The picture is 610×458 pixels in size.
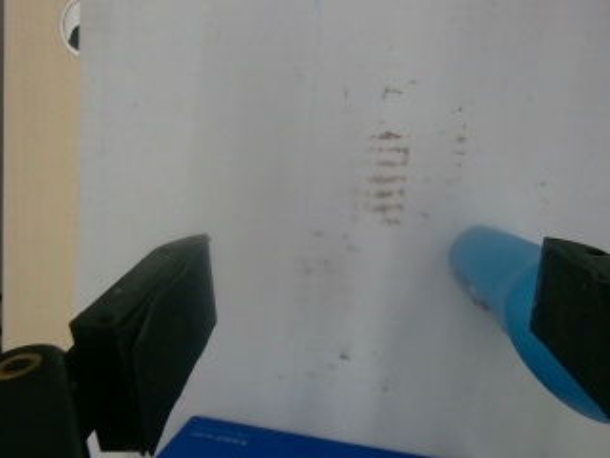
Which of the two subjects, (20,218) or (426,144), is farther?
(20,218)

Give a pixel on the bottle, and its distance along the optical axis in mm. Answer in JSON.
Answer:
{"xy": [504, 294], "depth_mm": 177}

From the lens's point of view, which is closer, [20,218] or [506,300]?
[506,300]

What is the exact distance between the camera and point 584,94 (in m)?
0.29

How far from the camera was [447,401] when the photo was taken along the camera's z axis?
327mm

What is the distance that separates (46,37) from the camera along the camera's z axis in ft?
1.22

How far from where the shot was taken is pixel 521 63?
295 mm

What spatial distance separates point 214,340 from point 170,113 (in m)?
0.19

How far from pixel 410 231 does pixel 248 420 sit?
0.21m

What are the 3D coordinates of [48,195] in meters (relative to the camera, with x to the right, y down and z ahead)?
(-0.229, -0.030, 0.384)

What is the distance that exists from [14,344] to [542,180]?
0.49 metres

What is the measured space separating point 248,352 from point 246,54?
245mm

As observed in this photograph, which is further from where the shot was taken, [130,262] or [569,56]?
[130,262]

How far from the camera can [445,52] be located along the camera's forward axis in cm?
30.5

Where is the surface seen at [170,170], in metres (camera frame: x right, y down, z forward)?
(-0.112, -0.049, 0.354)

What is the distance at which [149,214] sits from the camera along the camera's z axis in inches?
14.21

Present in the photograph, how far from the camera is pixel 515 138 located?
0.30 metres

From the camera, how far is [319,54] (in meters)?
0.32
